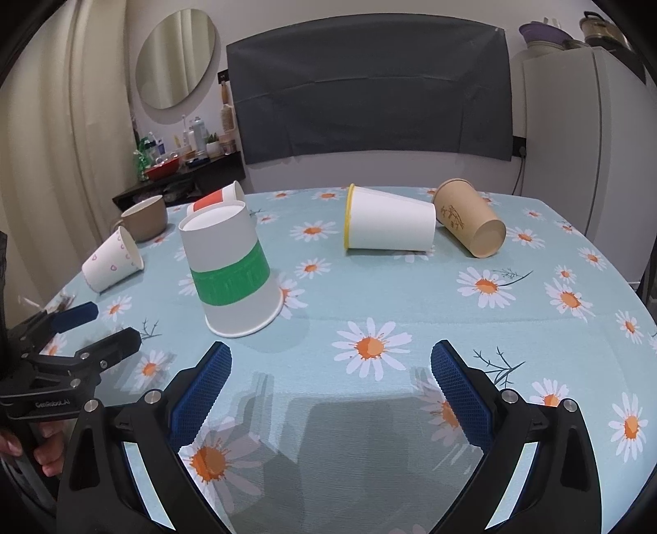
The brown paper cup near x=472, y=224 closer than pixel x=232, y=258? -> no
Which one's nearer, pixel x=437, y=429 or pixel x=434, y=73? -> pixel x=437, y=429
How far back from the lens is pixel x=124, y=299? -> about 9.8 inches
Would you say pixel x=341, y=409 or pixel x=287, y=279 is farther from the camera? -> pixel x=287, y=279
